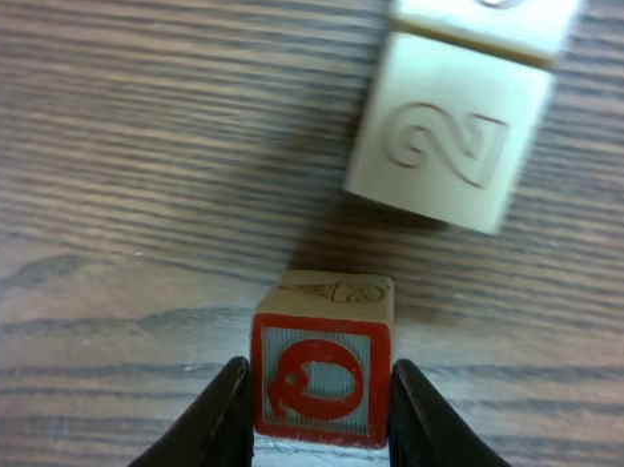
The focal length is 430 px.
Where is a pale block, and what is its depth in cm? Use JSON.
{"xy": [515, 20], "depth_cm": 7.3}
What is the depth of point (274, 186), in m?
0.115
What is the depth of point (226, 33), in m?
0.109
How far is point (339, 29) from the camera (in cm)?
10.5
